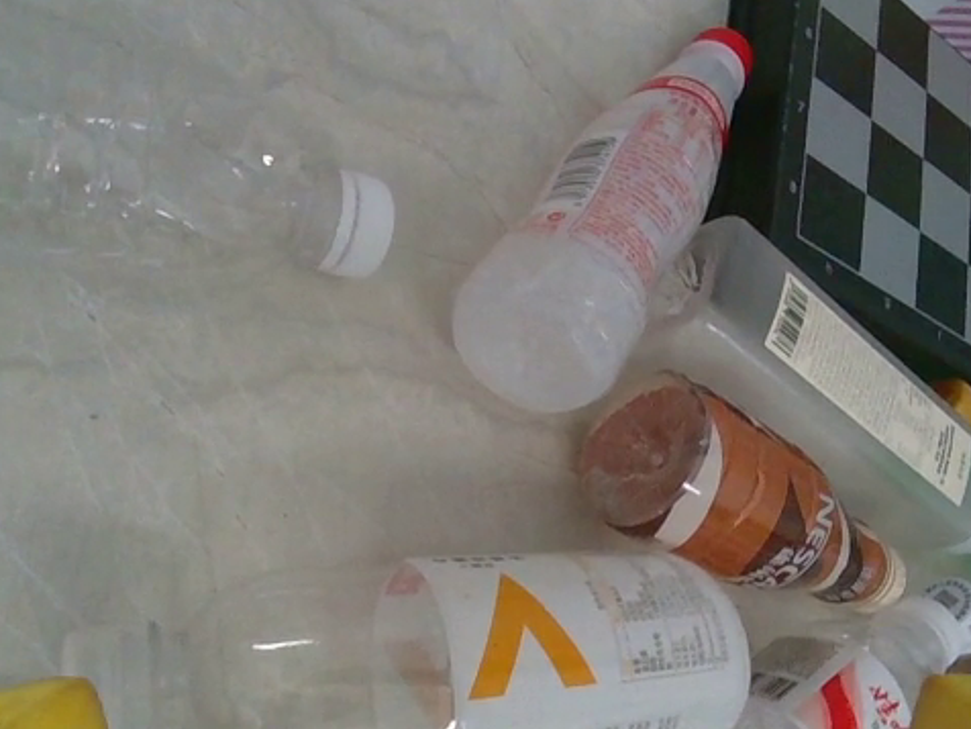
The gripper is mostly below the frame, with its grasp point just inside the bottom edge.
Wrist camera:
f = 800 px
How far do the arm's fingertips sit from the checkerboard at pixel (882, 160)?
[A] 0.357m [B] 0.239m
[A]
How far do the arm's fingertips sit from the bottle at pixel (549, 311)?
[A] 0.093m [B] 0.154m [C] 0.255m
[B]
